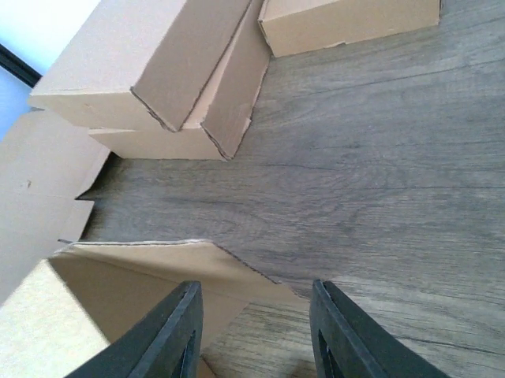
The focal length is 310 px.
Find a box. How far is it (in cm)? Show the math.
Position in the image: (297, 27)
Edges: (262, 28), (417, 28)
Span in pixels = 417 - 262 = 155 px
Real span ~ 16.5 cm
Distance = focal length * real span / span in pixels = 310 * 16.5 / 155 = 33.0 cm
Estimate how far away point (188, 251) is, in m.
0.106
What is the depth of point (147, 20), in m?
0.305
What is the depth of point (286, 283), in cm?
25.4
